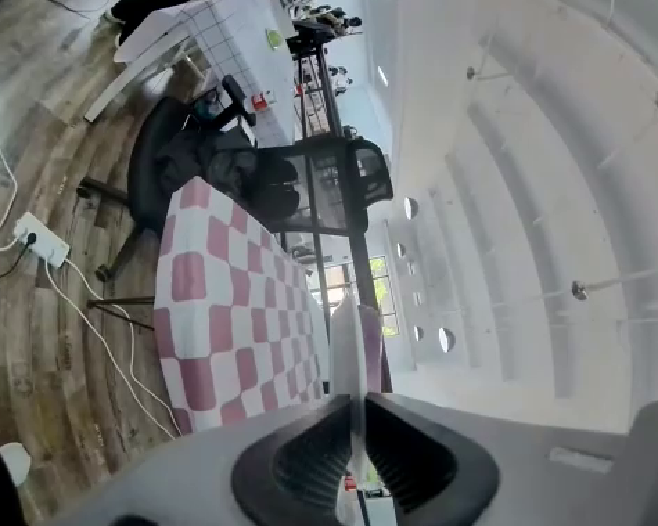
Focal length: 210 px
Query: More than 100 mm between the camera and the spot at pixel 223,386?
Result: yes
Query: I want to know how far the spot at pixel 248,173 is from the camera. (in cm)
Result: 76
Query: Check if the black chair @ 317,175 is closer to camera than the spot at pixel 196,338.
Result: no
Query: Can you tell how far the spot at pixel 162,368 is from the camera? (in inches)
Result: 12
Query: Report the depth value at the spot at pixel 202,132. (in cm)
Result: 76
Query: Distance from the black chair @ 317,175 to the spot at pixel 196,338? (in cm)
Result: 88
